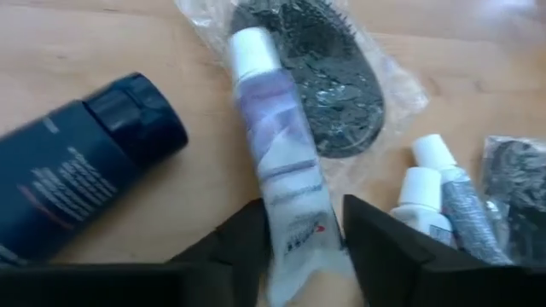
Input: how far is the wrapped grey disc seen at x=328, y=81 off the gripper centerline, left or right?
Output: 1.1 centimeters to the right.
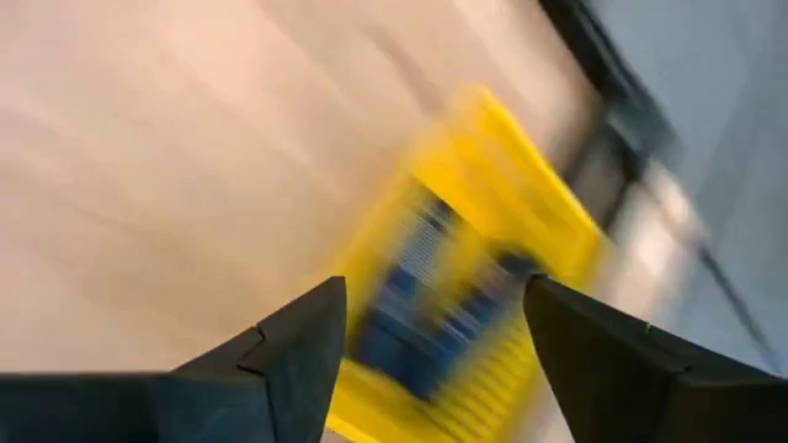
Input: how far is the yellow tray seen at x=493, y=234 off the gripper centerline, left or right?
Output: 4.0 centimeters to the right.
